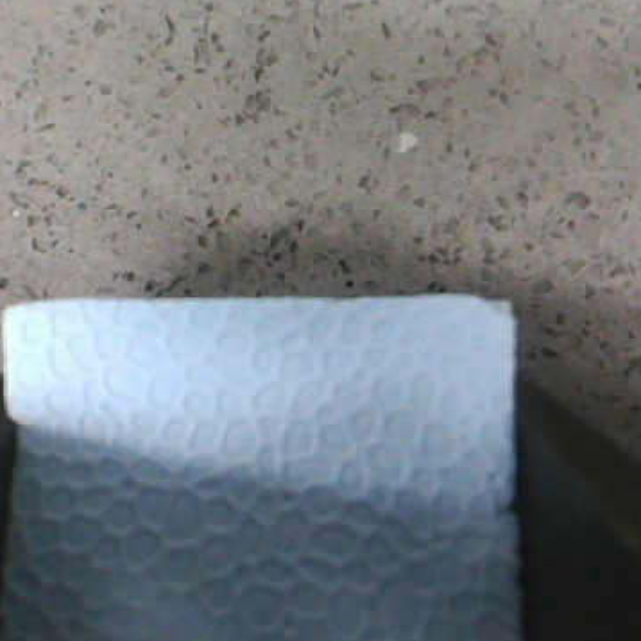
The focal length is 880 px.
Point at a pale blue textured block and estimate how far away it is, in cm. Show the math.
Pixel: (262, 486)
Endpoints: (13, 495), (511, 495)
Apparent size = 511 - 13 = 498 px
Real size: about 5.5 cm
Depth = focal length * real size / apparent size = 880 * 5.5 / 498 = 9.7 cm
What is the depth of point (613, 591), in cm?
7.6
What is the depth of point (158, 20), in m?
0.174
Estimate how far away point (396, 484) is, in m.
0.096
